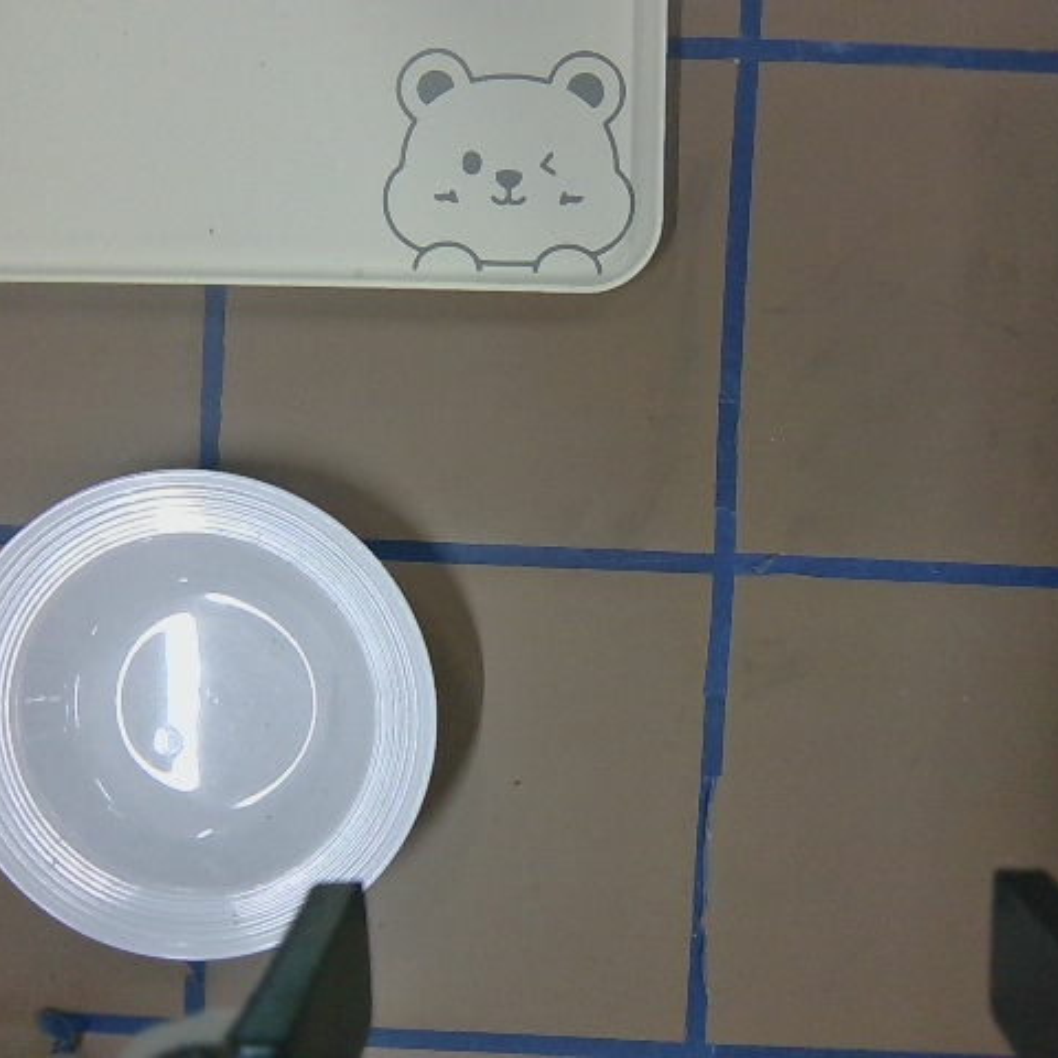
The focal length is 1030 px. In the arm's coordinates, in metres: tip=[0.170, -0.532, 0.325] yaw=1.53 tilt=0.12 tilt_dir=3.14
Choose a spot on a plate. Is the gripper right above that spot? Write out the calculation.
Plate: at (188, 741)
Where the gripper would land: (630, 658)
Gap right in the picture ~ -0.211 m
Gap up in the picture ~ -0.034 m
Picture right, in the arm's axes = (cos(yaw), sin(yaw)) = (cos(1.53), sin(1.53)) = (0.041, 0.999)
Picture up, in the arm's axes = (-sin(yaw), cos(yaw)) = (-0.999, 0.041)
Move = gap right * picture right + gap up * picture up = -0.211 * (0.041, 0.999) + (-0.034) * (-0.999, 0.041) = (0.025, -0.212) m
Goal = tip + move = (0.170, -0.532) + (0.025, -0.212) = (0.195, -0.744) m
Length of the move = sqrt(0.025**2 + (-0.212)**2) = 0.213 m
Lined up (within 0.02 m)? 0.213 >= 0.02, so no
